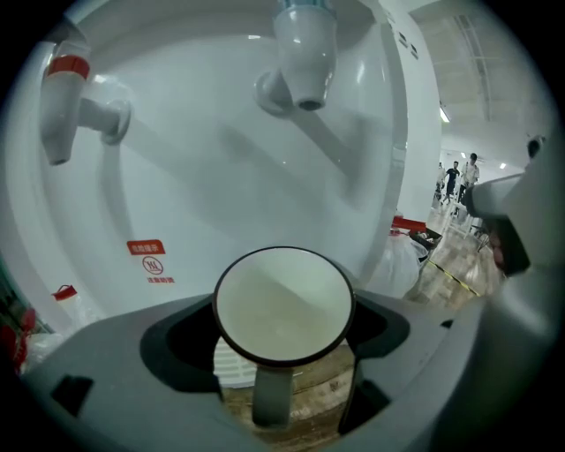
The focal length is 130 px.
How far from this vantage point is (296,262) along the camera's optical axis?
0.312 ft

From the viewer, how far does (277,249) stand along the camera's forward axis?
0.322 feet

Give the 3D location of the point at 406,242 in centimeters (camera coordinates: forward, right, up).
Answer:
(31.8, 37.7, -5.1)

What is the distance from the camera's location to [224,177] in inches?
2.86

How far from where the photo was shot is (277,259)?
96 mm

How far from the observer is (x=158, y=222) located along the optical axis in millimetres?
71

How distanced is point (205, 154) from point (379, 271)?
0.417 meters

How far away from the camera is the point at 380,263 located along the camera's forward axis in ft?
0.991

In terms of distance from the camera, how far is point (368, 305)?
0.224 ft

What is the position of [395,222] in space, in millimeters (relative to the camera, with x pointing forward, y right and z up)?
(228, 232, 8)

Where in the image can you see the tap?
[305, 53]

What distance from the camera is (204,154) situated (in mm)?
66

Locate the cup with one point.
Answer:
(283,305)

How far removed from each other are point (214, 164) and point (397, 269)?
460 mm
